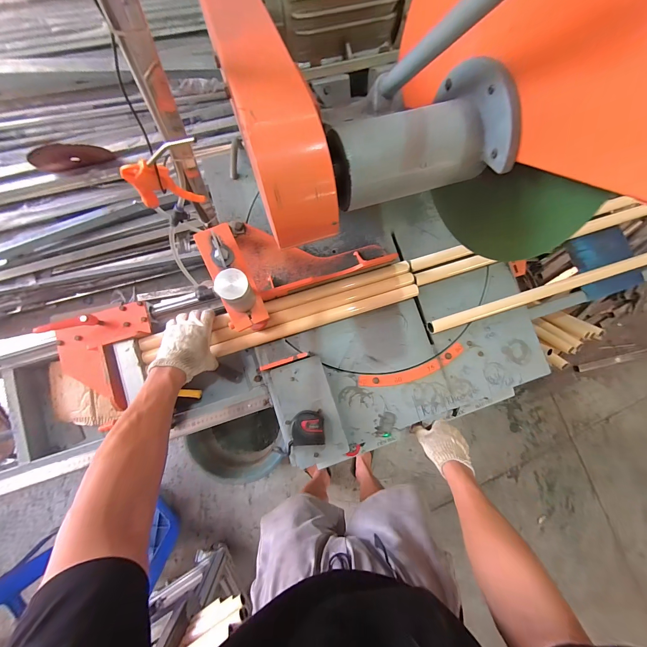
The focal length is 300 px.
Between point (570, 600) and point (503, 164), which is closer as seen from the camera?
point (503, 164)

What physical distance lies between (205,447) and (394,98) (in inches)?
47.99

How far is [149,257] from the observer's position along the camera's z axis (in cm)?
126.8

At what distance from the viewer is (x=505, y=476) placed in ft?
4.261

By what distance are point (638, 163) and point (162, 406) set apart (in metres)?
0.533

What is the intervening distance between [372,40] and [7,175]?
1480 mm

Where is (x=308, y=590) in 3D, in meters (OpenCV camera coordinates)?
(-0.018, 0.316, 0.351)

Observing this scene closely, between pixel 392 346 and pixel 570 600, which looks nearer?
pixel 392 346

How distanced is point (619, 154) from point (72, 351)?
845 millimetres

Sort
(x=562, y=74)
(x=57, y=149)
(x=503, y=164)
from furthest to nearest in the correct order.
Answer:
(x=57, y=149)
(x=503, y=164)
(x=562, y=74)

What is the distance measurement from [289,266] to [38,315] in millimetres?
1308

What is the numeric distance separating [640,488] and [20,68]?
3.008 m

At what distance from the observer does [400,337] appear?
667 millimetres

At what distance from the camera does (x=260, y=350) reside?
62.4 centimetres

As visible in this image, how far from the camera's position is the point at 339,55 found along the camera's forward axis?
480 mm

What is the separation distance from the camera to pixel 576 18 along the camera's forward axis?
21.8 cm

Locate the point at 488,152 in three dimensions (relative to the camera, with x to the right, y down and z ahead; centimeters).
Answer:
(17.2, -17.9, 31.0)

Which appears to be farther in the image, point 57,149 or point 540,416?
point 540,416

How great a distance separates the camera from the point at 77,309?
126.3cm

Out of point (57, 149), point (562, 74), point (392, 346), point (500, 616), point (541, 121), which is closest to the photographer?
point (562, 74)

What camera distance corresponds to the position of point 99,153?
44.29 inches

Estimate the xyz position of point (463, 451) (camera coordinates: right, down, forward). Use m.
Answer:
(0.274, 0.250, 0.579)

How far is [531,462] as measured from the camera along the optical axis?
4.362ft
